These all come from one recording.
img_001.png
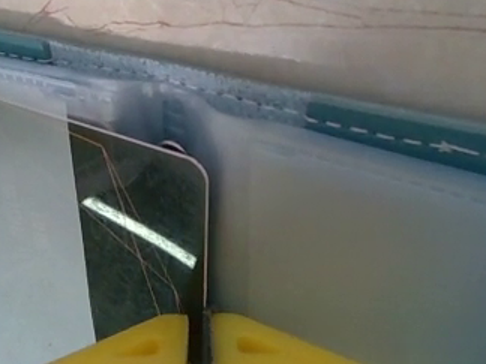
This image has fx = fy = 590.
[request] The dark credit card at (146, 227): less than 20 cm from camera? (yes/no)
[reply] yes
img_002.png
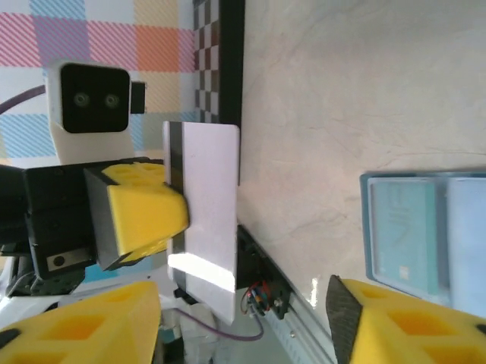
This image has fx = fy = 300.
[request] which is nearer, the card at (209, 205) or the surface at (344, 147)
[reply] Closer: the card at (209, 205)
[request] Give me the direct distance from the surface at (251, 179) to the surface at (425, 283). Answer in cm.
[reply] approx 34.6 cm
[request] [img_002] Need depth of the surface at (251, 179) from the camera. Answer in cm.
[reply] 54.3 cm, roughly.
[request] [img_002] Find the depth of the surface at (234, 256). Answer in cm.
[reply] Close to 12.4 cm.
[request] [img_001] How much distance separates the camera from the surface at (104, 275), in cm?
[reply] Roughly 10.1 cm.
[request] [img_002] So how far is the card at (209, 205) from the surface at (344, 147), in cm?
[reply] They're about 22.5 cm apart.
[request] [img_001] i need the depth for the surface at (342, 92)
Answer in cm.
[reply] Estimated at 7.5 cm.
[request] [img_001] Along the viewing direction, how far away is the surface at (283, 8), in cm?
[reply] The depth is 7.3 cm.
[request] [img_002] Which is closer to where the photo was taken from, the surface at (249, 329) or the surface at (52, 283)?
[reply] The surface at (52, 283) is nearer.
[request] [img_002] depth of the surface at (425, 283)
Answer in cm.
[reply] 23.1 cm, roughly.
